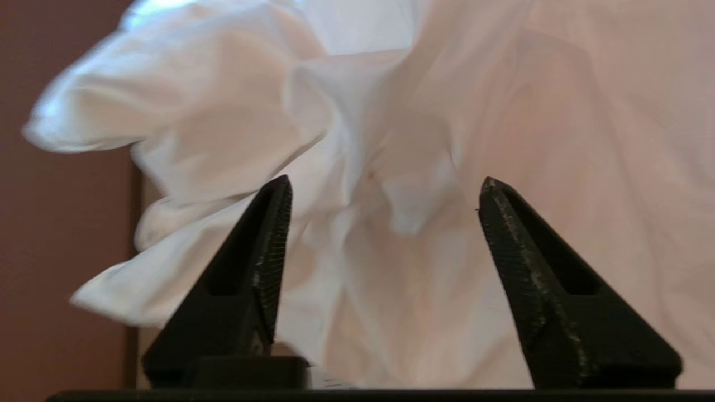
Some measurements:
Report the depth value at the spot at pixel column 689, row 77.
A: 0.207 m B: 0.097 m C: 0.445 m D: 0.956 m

A

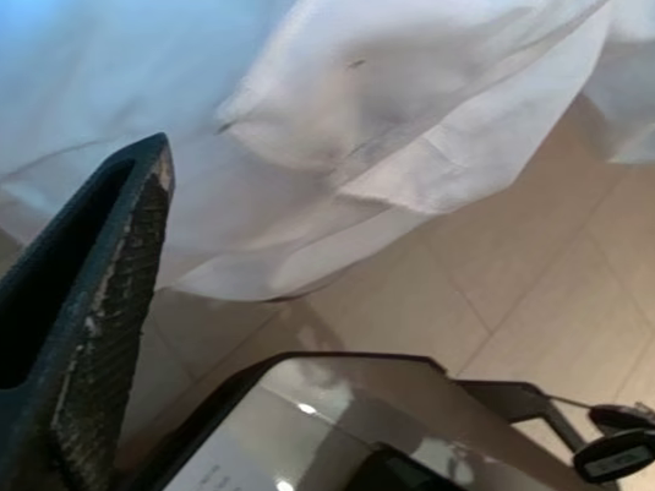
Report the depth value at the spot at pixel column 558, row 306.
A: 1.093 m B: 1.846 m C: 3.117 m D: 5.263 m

A

